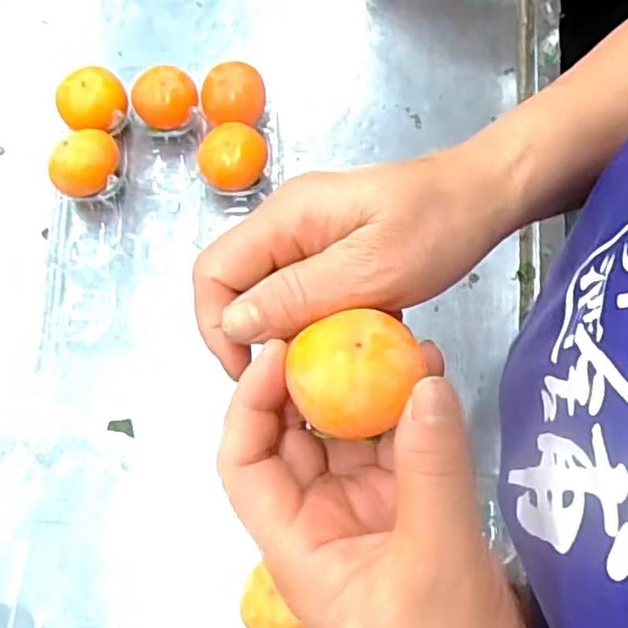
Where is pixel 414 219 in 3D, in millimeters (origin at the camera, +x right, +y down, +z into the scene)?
(35, -33, 217)

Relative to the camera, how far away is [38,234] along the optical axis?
45.4 centimetres

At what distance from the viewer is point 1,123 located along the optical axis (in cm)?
48.2

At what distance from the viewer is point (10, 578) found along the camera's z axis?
0.376 meters

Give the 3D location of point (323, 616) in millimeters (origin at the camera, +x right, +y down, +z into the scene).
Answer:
(3, 92, 189)

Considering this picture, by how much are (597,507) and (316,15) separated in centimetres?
46.1

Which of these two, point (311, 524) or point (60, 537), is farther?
point (60, 537)

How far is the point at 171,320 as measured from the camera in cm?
43.2

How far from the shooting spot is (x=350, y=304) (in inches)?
8.63

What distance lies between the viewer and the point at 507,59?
502 mm

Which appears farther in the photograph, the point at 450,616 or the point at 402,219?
the point at 402,219

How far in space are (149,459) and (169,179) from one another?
0.678ft

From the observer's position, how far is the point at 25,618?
369 mm

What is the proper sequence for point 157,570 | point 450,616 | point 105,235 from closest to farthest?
point 450,616 → point 157,570 → point 105,235

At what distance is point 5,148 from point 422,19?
0.351m

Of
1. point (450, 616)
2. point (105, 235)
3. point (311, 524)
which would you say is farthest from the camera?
point (105, 235)

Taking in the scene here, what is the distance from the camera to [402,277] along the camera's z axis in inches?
8.54

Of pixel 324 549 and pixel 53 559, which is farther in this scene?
pixel 53 559

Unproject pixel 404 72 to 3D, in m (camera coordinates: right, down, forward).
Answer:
(0.073, -0.195, 0.503)

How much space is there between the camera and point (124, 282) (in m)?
0.433

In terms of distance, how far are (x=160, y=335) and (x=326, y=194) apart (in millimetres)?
238

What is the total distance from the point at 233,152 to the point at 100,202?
103mm

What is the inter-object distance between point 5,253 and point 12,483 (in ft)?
0.543
